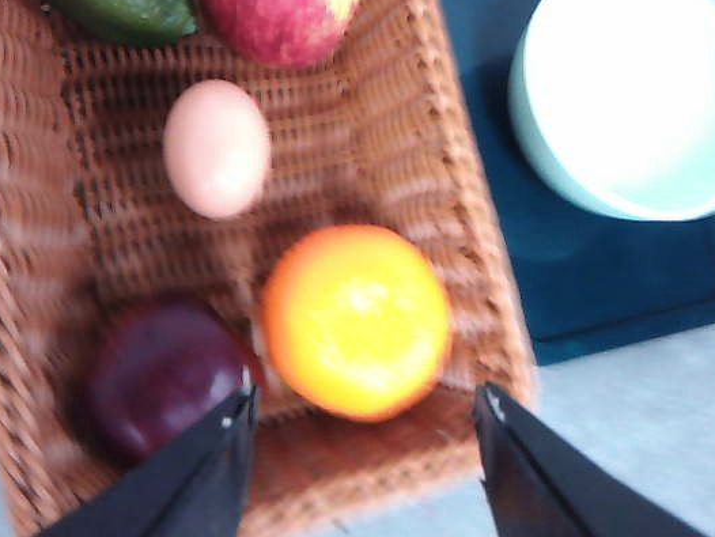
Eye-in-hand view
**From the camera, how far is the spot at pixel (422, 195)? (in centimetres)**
28.3 cm

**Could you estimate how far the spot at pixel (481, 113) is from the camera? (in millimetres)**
345 mm

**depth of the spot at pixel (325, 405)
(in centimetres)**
24.8 cm

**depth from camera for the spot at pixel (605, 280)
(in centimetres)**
35.0 cm

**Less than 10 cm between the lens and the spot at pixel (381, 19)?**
no

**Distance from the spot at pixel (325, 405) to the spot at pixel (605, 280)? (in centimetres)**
19.1 cm

